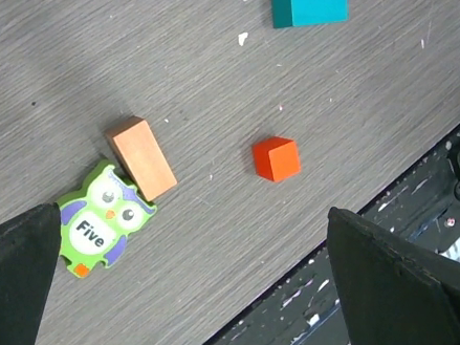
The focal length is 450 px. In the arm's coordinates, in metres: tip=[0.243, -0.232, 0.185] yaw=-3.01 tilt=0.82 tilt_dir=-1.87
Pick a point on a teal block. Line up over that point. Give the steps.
Teal block: pixel (303, 7)
Spot straight below the gripper: (91, 149)
Offset right in the picture ≈ 0.146 m
Offset up in the picture ≈ 0.098 m
Picture right, in the arm's axes = (cos(yaw), sin(yaw)) = (cos(-3.01), sin(-3.01)) = (-0.991, -0.131)
Picture up, in the arm's axes = (-sin(yaw), cos(yaw)) = (0.131, -0.991)
Move = offset right × picture right + offset up × picture up = 0.146 × (-0.991, -0.131) + 0.098 × (0.131, -0.991) = (-0.132, -0.116) m
Target = tip + move = (0.243, -0.232) + (-0.132, -0.116) = (0.111, -0.348) m
Distance to move = √((-0.132)² + (-0.116)²) = 0.176 m
Lined up to begin with (within 0.02 m)? 0.176 ≥ 0.02, so no
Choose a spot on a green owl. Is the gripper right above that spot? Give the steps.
Green owl: pixel (106, 212)
Spot straight below the gripper: (91, 149)
Offset right in the picture ≈ 0.005 m
Offset up in the picture ≈ -0.039 m
Picture right, in the arm's axes = (cos(yaw), sin(yaw)) = (cos(-3.01), sin(-3.01)) = (-0.991, -0.131)
Picture up, in the arm's axes = (-sin(yaw), cos(yaw)) = (0.131, -0.991)
Move = offset right × picture right + offset up × picture up = 0.005 × (-0.991, -0.131) + (-0.039) × (0.131, -0.991) = (-0.010, 0.038) m
Target = tip + move = (0.243, -0.232) + (-0.010, 0.038) = (0.233, -0.194) m
Distance to move = √((-0.010)² + 0.038²) = 0.039 m
Lined up (within 0.02 m)? 0.039 ≥ 0.02, so no
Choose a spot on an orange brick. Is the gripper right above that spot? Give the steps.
Orange brick: pixel (276, 152)
Spot straight below the gripper: (91, 149)
Offset right in the picture ≈ 0.129 m
Offset up in the picture ≈ -0.005 m
Picture right, in the arm's axes = (cos(yaw), sin(yaw)) = (cos(-3.01), sin(-3.01)) = (-0.991, -0.131)
Picture up, in the arm's axes = (-sin(yaw), cos(yaw)) = (0.131, -0.991)
Move = offset right × picture right + offset up × picture up = 0.129 × (-0.991, -0.131) + (-0.005) × (0.131, -0.991) = (-0.128, -0.012) m
Target = tip + move = (0.243, -0.232) + (-0.128, -0.012) = (0.115, -0.244) m
Distance to move = √((-0.128)² + (-0.012)²) = 0.129 m
Lined up (within 0.02 m)? 0.129 ≥ 0.02, so no
